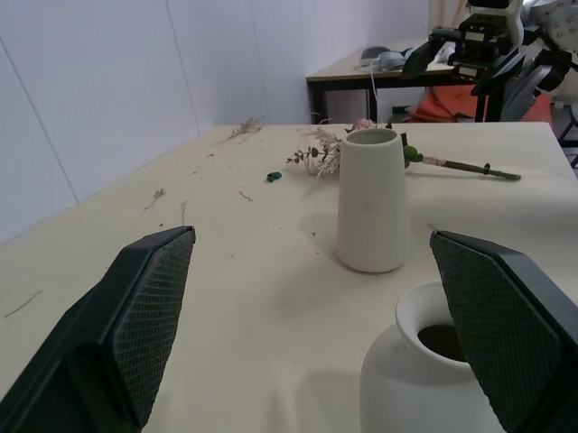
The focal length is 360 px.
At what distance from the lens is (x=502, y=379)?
0.231 ft

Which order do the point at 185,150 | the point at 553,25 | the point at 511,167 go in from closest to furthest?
the point at 553,25, the point at 511,167, the point at 185,150

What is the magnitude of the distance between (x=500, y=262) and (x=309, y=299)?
27.5 cm

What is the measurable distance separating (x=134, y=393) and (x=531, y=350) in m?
0.073

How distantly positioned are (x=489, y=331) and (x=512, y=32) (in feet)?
1.242

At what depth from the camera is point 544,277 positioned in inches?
2.77

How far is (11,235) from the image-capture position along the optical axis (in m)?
0.548

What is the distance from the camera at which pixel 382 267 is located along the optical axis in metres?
0.347

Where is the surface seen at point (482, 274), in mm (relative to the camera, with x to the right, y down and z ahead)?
(42, 12, 77)

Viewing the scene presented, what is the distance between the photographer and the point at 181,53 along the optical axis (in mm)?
814

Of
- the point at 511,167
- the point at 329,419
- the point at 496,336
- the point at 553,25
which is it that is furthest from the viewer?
the point at 511,167

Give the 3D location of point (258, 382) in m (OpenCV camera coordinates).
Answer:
(-0.023, 0.126, 0.270)

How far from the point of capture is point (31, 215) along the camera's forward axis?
0.571m

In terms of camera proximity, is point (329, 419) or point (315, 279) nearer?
point (329, 419)

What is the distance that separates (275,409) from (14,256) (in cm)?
46.9

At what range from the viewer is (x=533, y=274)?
2.77 inches

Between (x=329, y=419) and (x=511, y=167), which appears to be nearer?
(x=329, y=419)

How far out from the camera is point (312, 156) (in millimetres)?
595

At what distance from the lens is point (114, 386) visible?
6.0cm

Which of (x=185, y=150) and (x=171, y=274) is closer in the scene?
(x=171, y=274)

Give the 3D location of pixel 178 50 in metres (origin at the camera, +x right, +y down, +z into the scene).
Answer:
(-0.252, -0.384, 0.805)

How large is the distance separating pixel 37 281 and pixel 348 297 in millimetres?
379
